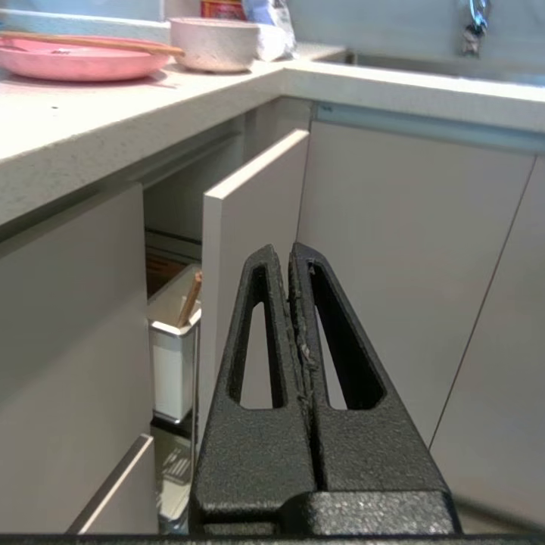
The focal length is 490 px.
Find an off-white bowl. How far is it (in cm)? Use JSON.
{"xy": [215, 40], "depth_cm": 58.6}
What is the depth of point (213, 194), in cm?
45.6
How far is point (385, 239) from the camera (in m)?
0.784
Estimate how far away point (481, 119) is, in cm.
64.2
